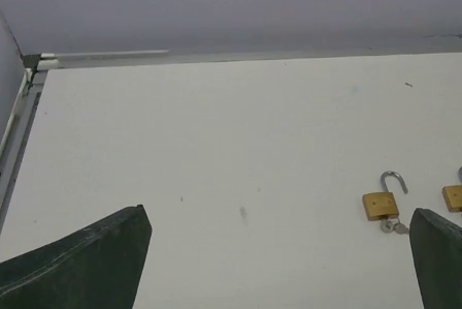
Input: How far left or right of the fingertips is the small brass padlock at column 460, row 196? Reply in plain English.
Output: The left/right gap between the gripper fingers and the small brass padlock at column 460, row 196 measures 202 millimetres to the right.
